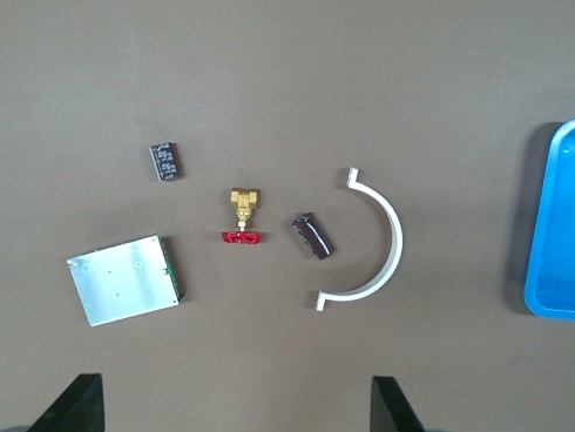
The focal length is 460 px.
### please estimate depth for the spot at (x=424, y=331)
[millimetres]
I'd say 654 millimetres.

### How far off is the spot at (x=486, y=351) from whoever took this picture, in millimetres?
About 660 millimetres.

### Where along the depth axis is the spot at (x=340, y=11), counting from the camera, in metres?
Looks like 0.591 metres.

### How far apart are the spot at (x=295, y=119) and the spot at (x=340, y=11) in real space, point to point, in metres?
Just about 0.147 metres.

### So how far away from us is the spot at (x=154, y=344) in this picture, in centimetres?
The spot at (x=154, y=344) sits about 64.9 centimetres away.

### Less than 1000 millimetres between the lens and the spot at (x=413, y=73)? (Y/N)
Y

